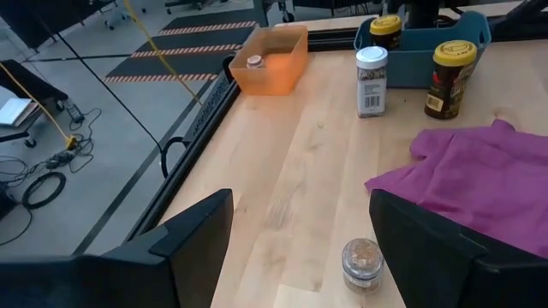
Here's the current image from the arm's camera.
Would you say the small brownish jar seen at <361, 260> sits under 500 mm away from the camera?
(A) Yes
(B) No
A
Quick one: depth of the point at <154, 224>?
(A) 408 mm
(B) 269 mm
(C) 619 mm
A
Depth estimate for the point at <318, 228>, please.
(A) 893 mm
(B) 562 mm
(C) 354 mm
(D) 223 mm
C
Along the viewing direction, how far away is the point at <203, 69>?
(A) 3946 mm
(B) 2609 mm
B
